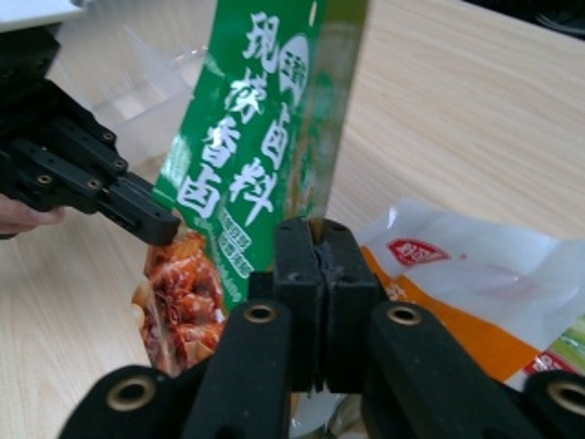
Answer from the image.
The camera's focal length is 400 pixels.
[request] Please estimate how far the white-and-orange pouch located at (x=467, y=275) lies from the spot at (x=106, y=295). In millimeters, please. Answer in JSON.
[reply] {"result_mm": 234}
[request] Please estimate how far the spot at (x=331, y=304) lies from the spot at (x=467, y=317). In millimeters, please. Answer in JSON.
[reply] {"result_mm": 131}
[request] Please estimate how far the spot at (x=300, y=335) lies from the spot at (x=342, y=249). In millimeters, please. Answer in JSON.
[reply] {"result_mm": 23}
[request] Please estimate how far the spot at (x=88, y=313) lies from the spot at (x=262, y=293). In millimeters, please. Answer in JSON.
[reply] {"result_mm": 233}
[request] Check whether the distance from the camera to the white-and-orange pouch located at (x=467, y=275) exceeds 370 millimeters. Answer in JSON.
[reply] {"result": false}
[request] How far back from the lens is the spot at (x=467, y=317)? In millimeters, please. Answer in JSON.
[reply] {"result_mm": 182}
